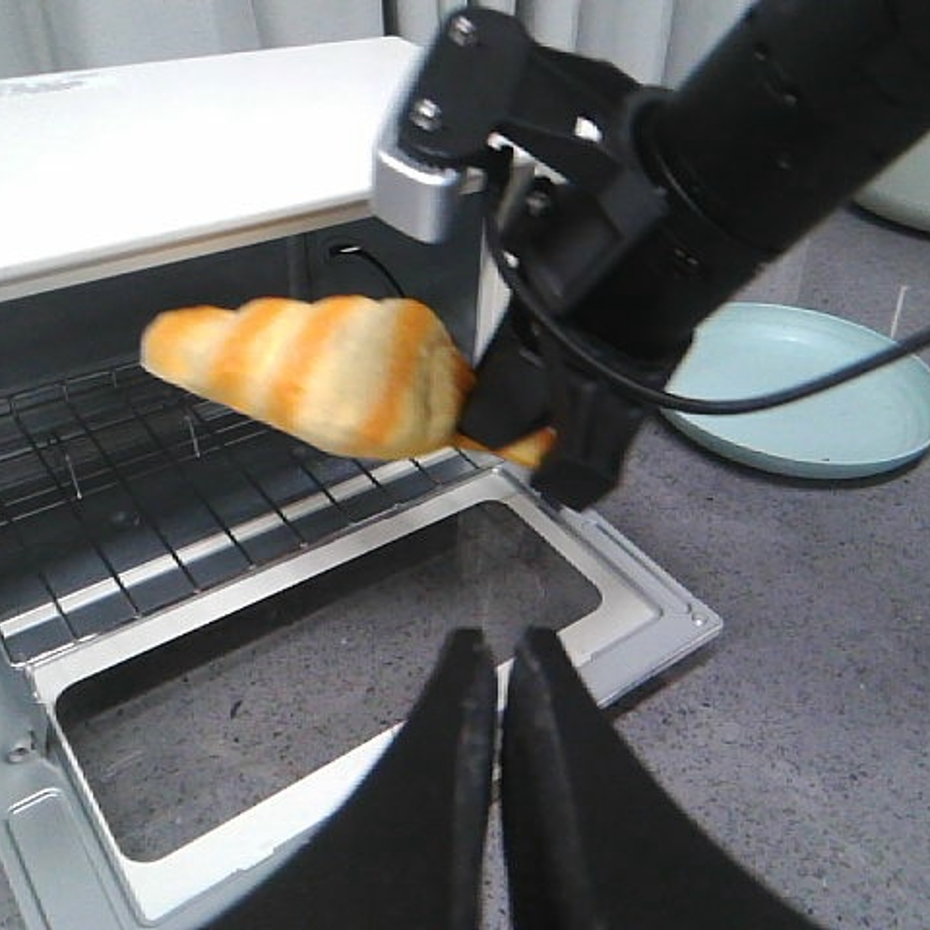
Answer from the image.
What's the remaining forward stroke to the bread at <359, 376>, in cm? 21.7 cm
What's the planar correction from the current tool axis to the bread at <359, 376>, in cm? 4.7 cm left, then 2.7 cm down
